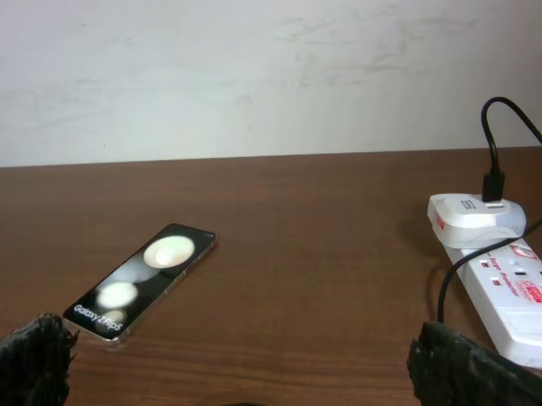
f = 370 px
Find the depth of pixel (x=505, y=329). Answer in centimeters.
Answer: Looks like 26.7 centimeters.
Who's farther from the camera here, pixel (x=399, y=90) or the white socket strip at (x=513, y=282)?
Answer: My answer is pixel (x=399, y=90).
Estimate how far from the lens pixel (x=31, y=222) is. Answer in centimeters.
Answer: Maybe 47.8 centimeters.
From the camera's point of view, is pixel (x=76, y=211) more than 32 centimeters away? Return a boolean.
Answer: True
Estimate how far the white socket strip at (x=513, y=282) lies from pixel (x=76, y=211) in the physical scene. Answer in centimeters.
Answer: Looks like 50.9 centimeters.
